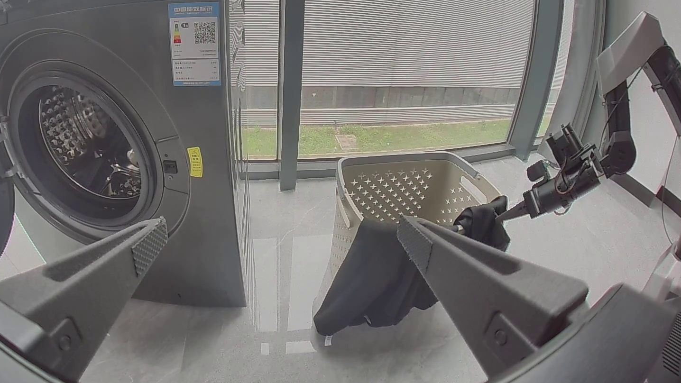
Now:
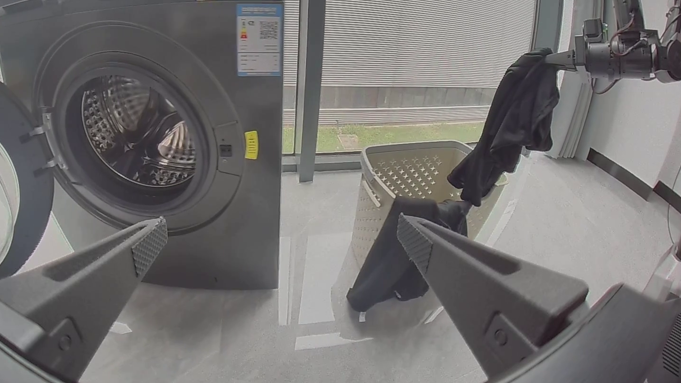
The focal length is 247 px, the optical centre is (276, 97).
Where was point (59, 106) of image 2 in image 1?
[12, 116]
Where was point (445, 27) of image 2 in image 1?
[438, 26]
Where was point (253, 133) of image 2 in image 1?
[196, 150]
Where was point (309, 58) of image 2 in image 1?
[287, 58]
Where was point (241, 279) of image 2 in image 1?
[206, 296]
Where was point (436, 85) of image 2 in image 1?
[428, 87]
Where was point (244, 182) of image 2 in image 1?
[192, 201]
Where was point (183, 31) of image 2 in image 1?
[115, 37]
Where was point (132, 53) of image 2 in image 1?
[71, 62]
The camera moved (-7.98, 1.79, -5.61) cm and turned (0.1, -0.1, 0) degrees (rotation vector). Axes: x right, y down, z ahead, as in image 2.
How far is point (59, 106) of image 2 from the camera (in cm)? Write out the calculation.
Same point in image 1: (12, 116)
Lens distortion: too large to triangulate
Depth by eye ≈ 38.7 cm
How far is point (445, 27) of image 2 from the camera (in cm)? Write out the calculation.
Same point in image 1: (438, 26)
Lens distortion: too large to triangulate
Depth by eye ≈ 104.9 cm
